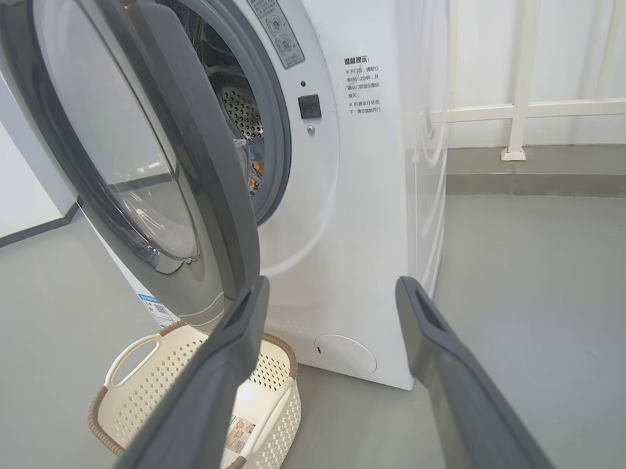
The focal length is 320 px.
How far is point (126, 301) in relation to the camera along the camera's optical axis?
0.839 m

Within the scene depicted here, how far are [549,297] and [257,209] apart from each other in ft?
1.824

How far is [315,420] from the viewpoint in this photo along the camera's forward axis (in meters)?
0.473

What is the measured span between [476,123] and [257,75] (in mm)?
842

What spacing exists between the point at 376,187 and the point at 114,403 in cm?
48.9

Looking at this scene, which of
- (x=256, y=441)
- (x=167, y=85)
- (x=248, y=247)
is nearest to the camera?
(x=167, y=85)

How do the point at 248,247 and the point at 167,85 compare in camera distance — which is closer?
the point at 167,85

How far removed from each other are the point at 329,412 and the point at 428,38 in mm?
511

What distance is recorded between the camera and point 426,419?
440 millimetres

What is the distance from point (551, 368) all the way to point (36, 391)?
959 millimetres

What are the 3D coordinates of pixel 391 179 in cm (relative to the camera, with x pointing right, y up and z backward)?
(7.3, 5.1, -29.0)

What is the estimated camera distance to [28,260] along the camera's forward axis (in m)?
1.159

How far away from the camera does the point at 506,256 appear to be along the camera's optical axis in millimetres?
674

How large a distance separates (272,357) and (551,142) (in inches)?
39.47

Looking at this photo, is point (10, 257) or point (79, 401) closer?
point (79, 401)

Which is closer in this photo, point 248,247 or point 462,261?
point 248,247

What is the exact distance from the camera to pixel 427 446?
1.348 feet

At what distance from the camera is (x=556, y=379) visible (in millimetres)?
444

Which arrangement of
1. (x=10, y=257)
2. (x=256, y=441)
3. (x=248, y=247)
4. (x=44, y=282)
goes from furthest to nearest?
(x=10, y=257) → (x=44, y=282) → (x=256, y=441) → (x=248, y=247)

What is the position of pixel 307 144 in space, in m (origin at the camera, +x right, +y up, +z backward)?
(-0.005, 0.093, -0.326)

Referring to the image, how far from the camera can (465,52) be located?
0.830 m

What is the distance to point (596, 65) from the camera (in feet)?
2.441

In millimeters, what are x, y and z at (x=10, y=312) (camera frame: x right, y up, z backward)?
(-879, -227, -910)
